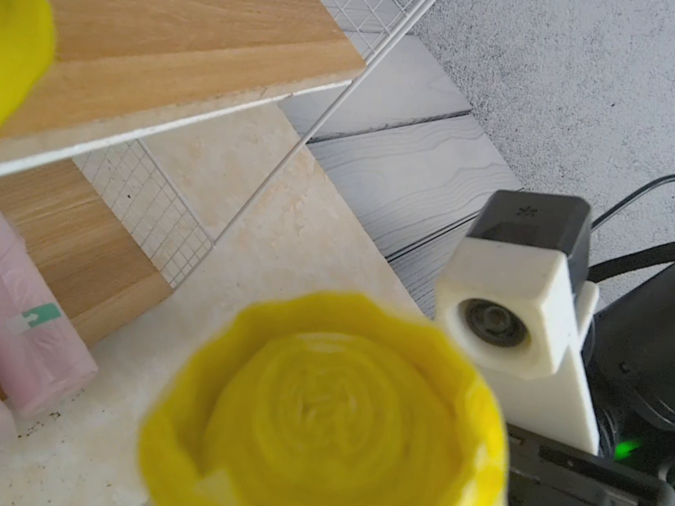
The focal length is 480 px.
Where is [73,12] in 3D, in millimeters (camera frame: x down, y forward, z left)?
(-65, 139, 76)

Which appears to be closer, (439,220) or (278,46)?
(278,46)

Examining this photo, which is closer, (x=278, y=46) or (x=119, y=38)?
(x=119, y=38)

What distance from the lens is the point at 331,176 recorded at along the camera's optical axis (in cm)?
77.2

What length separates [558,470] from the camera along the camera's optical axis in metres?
0.156

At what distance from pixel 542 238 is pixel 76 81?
0.418 ft

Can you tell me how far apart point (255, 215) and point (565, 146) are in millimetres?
406

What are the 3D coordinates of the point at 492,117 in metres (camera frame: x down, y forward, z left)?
(-0.169, 0.658, -0.209)

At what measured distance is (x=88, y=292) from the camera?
14.02 inches

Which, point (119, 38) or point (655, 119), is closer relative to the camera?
point (119, 38)

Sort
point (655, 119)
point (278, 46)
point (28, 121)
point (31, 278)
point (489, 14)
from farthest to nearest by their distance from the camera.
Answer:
1. point (489, 14)
2. point (655, 119)
3. point (31, 278)
4. point (278, 46)
5. point (28, 121)

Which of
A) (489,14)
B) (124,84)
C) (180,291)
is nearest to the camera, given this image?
(124,84)

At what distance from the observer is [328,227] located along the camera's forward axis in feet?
2.155

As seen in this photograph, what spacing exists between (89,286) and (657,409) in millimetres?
358

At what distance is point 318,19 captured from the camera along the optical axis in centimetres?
26.8

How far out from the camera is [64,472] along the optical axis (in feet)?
0.967

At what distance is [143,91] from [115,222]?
29.2 cm

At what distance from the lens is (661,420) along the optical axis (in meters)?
0.195

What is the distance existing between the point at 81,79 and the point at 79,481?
0.266 metres

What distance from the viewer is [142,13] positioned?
16.1 centimetres

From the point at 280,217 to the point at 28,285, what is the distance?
33.6 cm

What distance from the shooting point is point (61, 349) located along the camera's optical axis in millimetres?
277

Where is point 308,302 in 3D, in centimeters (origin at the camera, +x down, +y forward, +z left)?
(0.9, 8.8, 0.5)
